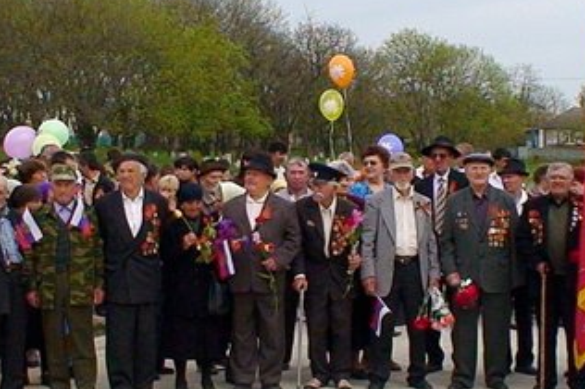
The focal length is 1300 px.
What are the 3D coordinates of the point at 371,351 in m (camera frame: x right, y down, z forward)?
(0.67, 1.32, 11.01)

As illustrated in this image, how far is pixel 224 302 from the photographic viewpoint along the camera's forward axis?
10.8m

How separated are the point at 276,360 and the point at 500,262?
6.66 feet

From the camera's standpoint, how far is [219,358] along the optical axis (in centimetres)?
1106

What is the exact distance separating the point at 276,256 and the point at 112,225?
1.36 m

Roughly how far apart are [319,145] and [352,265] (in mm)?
53574

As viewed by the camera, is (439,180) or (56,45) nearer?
(439,180)

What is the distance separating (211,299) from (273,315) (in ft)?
1.72

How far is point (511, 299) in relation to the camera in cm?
1130

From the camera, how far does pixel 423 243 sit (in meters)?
10.9

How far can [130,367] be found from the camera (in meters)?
10.5

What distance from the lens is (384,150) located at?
11.6m

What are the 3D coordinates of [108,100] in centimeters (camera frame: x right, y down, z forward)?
(-734, -372, 5210)

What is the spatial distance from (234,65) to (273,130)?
4260mm

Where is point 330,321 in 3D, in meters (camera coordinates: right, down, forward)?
(0.32, 1.08, 11.04)

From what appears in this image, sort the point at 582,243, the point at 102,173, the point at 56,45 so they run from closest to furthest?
the point at 582,243 → the point at 102,173 → the point at 56,45

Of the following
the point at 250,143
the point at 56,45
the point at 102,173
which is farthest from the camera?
the point at 250,143

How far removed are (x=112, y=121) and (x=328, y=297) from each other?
4247 centimetres

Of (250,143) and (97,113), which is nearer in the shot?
(97,113)

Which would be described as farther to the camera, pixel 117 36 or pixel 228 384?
pixel 117 36

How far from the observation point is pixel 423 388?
10913 millimetres

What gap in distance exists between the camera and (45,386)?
438 inches

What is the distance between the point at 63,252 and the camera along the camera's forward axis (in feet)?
33.8
